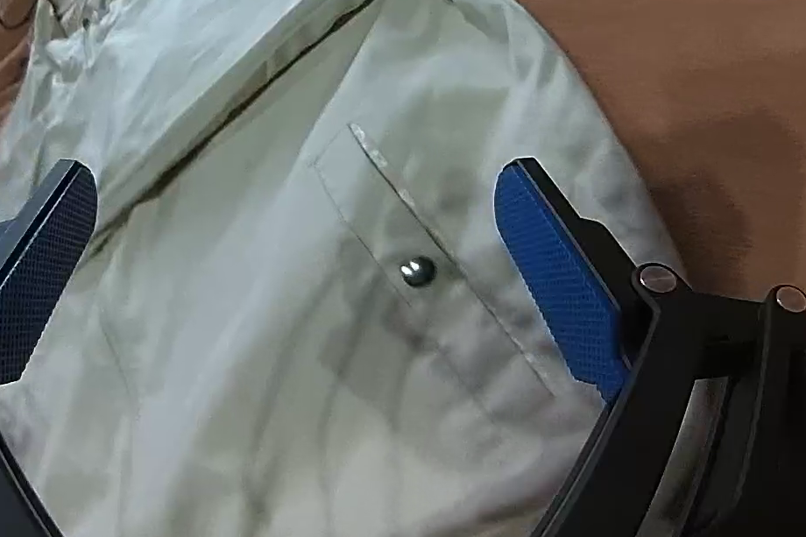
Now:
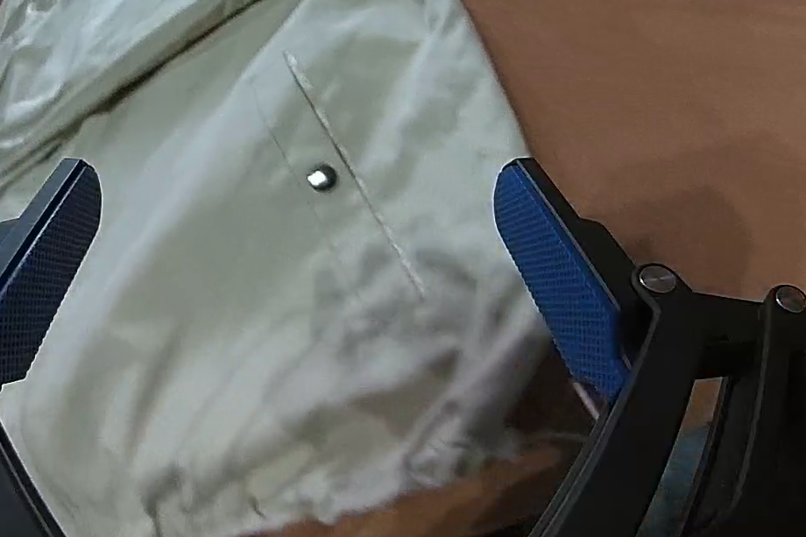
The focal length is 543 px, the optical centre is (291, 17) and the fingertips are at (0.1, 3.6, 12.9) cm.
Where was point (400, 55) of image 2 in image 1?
[487, 109]
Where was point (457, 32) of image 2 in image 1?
[558, 82]
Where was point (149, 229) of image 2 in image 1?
[226, 341]
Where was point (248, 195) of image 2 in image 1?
[335, 301]
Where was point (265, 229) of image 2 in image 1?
[359, 337]
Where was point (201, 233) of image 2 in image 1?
[286, 347]
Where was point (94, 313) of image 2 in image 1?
[178, 436]
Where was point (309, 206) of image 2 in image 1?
[407, 305]
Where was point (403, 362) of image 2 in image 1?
[536, 467]
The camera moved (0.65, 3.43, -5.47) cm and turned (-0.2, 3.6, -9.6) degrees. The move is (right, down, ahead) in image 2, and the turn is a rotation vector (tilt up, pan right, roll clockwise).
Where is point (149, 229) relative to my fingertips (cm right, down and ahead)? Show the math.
Match in image 1: (226, 341)
Lens distortion: too large to triangulate
Depth ≈ 29.4 cm
Right of the camera ≈ -8.4 cm
Down from the camera ≈ 12.4 cm
From the fingertips = (right, down, depth) − fingertips = (-8.4, 12.4, 29.4) − (0.1, 3.6, 12.9) = (-8.5, 8.8, 16.5) cm
Between the fingers? no
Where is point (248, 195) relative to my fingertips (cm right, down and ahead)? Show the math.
Match in image 1: (335, 301)
Lens distortion: too large to triangulate
Depth ≈ 28.3 cm
Right of the camera ≈ -2.4 cm
Down from the camera ≈ 9.7 cm
From the fingertips = (right, down, depth) − fingertips = (-2.4, 9.7, 28.3) − (0.1, 3.6, 12.9) = (-2.5, 6.1, 15.4) cm
Between the fingers? no
